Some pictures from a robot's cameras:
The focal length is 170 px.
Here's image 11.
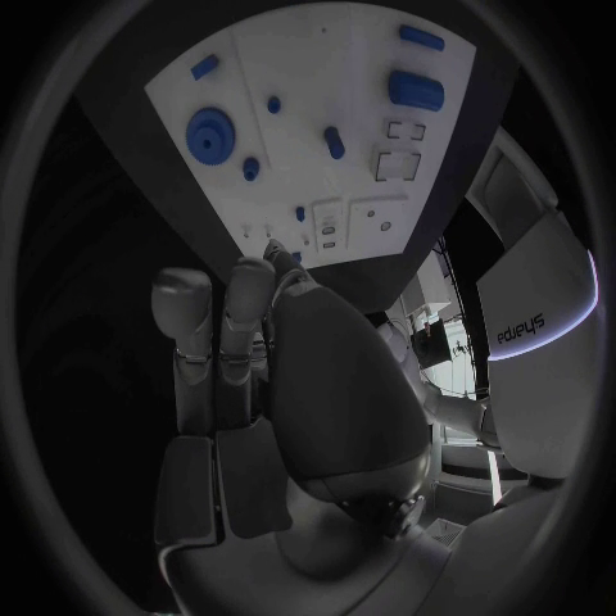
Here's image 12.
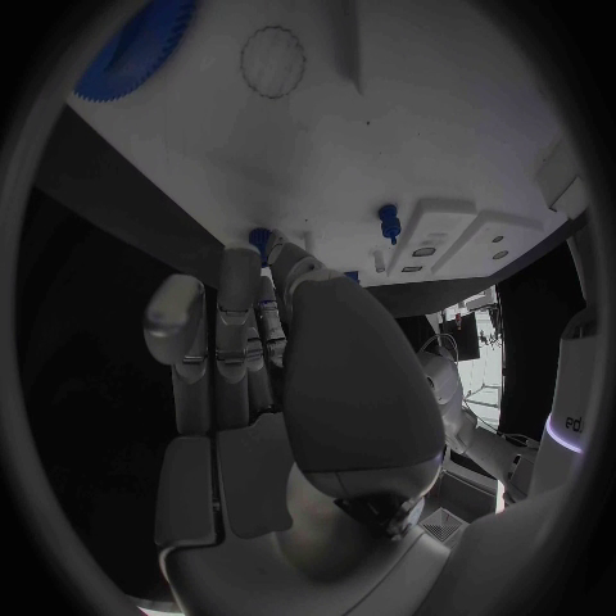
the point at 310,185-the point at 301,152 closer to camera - The point at 301,152.
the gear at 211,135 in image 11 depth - 0.14 meters.
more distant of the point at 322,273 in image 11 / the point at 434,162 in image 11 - The point at 322,273 in image 11.
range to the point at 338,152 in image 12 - 0.07 meters.
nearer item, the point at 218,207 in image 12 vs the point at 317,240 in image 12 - The point at 218,207 in image 12.
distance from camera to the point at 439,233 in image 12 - 0.11 meters.
